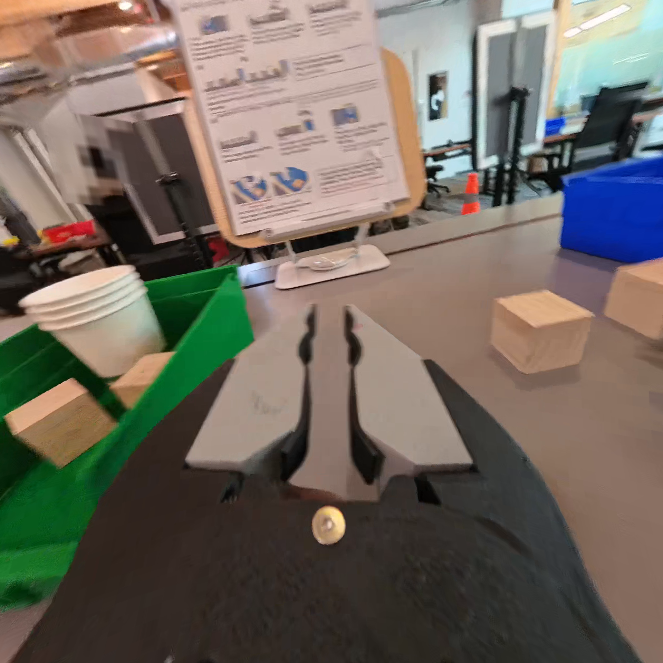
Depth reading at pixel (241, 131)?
41.5 centimeters
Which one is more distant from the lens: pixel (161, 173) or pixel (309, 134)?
Pixel (161, 173)
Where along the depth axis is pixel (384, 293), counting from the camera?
43.9 centimeters
